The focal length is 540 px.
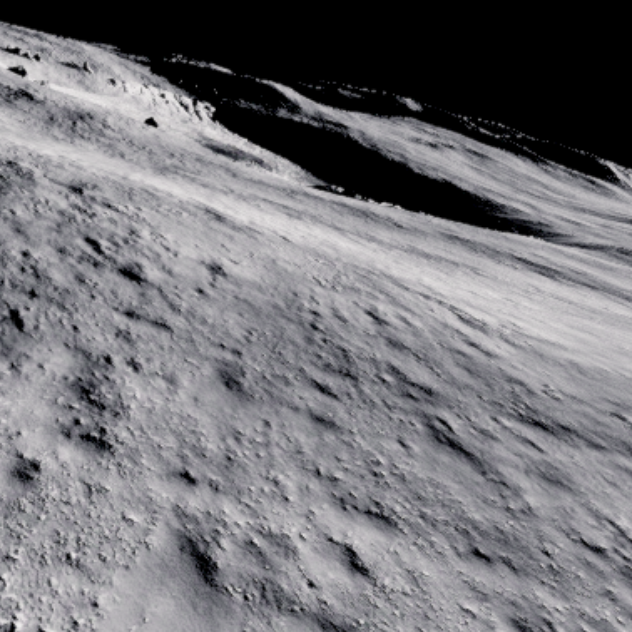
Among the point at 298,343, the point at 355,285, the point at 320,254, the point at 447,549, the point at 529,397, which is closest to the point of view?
the point at 447,549

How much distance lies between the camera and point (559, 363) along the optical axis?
17314mm

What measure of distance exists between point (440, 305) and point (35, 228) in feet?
45.5

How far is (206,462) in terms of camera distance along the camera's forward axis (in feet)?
25.5

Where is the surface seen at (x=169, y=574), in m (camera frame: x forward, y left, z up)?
(5.86, 1.61, -2.75)

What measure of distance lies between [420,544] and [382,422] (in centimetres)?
288

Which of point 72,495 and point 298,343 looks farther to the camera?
point 298,343

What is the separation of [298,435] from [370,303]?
8665 millimetres

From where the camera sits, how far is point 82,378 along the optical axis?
27.9 feet

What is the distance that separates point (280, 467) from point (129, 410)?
2.47m

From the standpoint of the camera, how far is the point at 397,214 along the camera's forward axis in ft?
204

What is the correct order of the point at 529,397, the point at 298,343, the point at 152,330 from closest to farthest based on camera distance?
the point at 152,330 < the point at 298,343 < the point at 529,397

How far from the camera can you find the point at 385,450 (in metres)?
9.60

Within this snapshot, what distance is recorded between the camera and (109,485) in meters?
6.69

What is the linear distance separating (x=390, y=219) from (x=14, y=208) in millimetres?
46124

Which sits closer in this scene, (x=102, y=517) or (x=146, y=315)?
(x=102, y=517)

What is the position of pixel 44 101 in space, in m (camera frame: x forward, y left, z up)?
(63.99, 35.86, 28.39)

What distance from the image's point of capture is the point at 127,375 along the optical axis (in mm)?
9035

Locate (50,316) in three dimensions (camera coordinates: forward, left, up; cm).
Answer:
(991, 522, -1)

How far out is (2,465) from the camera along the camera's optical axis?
20.8 ft

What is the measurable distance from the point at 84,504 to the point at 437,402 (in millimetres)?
7720

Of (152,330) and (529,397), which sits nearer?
(152,330)

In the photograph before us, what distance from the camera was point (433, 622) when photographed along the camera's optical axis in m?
6.61
